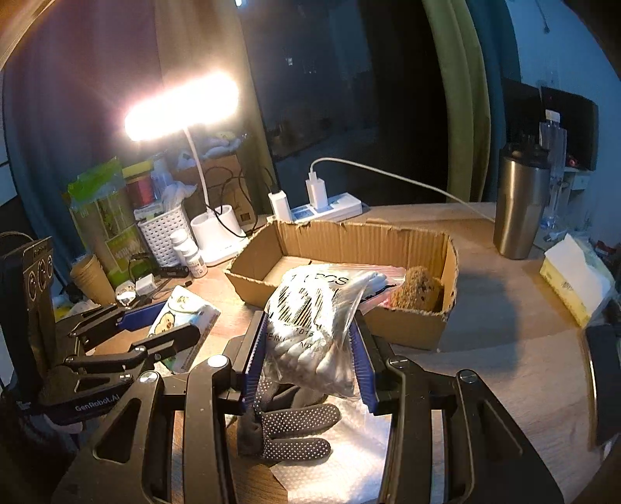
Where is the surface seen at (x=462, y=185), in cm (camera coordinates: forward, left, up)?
(75.2, -59.5, 26.2)

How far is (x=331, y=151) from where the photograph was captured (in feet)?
2.391

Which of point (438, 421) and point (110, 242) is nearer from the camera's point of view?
point (438, 421)

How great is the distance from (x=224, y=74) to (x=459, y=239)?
0.614m

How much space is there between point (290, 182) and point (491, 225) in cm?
57.5

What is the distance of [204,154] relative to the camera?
0.473m

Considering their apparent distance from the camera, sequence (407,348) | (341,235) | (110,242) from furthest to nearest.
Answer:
(110,242)
(341,235)
(407,348)

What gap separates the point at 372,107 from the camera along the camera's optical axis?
67.8cm

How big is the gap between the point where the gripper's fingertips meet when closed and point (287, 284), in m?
0.025

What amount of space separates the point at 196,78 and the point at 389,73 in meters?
0.612

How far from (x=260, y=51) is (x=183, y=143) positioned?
39.2cm

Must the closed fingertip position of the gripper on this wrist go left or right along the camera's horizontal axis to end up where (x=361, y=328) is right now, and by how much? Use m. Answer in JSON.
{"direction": "right", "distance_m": 0.023}

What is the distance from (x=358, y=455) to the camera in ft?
0.447

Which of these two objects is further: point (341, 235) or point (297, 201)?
point (297, 201)

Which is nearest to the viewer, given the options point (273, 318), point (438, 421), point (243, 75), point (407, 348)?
point (273, 318)

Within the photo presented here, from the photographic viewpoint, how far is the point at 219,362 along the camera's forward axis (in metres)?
0.076

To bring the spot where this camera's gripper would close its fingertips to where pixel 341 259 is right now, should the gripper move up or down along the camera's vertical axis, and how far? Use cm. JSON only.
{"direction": "up", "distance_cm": 2.7}

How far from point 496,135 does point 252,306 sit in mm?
1027

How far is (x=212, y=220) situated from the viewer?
1.416 ft

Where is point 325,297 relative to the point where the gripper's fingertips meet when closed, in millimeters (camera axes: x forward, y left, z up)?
(-6, -8, 14)

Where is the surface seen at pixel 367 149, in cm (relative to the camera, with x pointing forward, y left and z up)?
(75.3, -20.7, 35.9)

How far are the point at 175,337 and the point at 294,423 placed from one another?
125mm

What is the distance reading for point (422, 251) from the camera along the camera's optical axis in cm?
27.8

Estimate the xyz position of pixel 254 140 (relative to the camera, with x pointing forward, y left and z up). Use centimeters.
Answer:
(52.5, 12.9, 27.5)

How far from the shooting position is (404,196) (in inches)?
33.27

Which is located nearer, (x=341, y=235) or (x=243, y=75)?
(x=341, y=235)

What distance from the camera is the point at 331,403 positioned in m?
0.190
